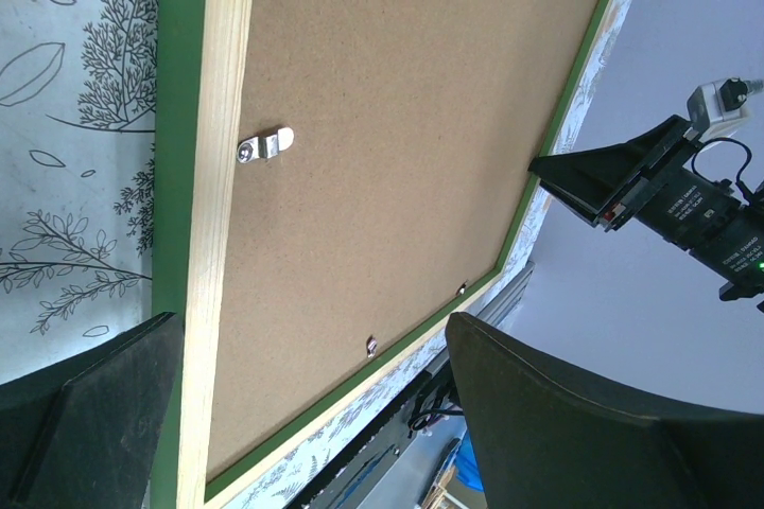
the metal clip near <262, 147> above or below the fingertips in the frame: above
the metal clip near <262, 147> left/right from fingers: left 1.9 centimetres
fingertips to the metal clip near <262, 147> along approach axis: 4.8 centimetres
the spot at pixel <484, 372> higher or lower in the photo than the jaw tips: lower
